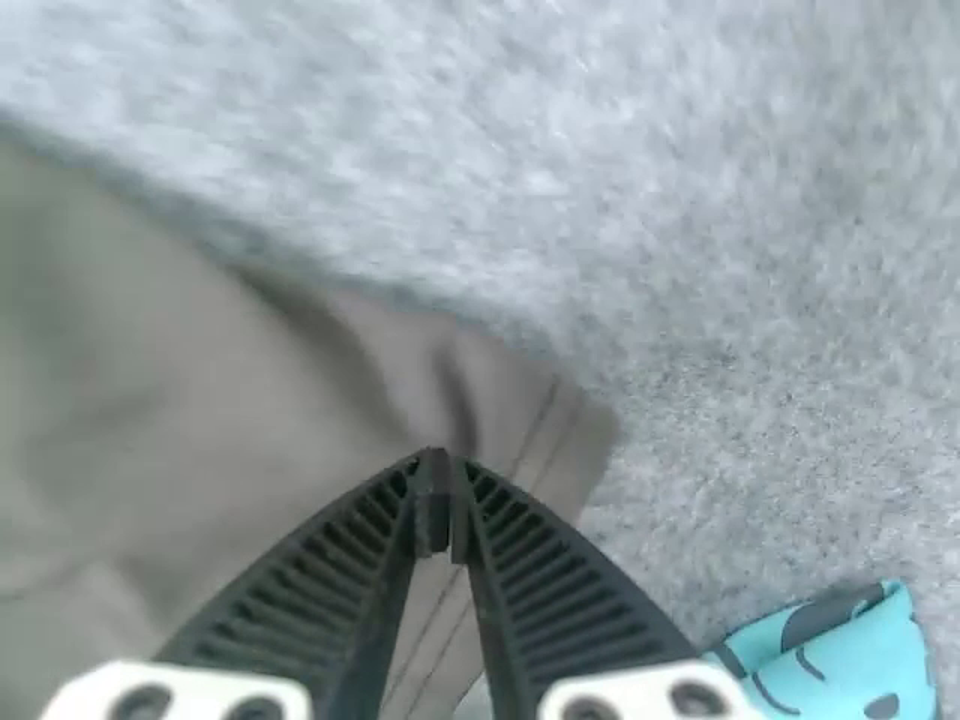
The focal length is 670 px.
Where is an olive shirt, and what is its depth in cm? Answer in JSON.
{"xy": [180, 392], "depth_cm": 16.2}
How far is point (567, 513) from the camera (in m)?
0.182
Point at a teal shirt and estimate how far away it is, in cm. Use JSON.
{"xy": [819, 660], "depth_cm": 18.2}
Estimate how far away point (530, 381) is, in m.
0.173
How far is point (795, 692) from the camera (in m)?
0.180
